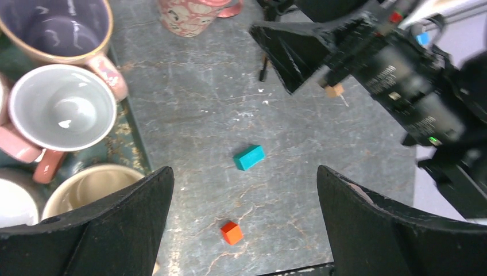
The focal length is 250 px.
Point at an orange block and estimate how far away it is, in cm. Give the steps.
Pixel: (232, 234)
Endpoints: (226, 224), (238, 241)
Span in the image = √((238 - 226)² + (241 - 224)²) = 21 px
True span ≈ 3.4 cm
Distance = focal length × true span / span in the image = 250 × 3.4 / 21 = 40.5 cm
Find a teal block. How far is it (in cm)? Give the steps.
Pixel: (251, 156)
Endpoints: (236, 165), (262, 149)
Span in the image = √((262 - 236)² + (165 - 149)²) = 31 px
True span ≈ 5.4 cm
Distance = focal length × true span / span in the image = 250 × 5.4 / 31 = 43.5 cm
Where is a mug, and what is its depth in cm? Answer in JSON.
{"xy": [60, 30], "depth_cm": 29.6}
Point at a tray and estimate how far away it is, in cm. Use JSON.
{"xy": [120, 149], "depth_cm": 34.7}
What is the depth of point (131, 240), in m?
0.094
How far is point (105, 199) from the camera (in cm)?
9.5
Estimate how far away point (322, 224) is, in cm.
55.7
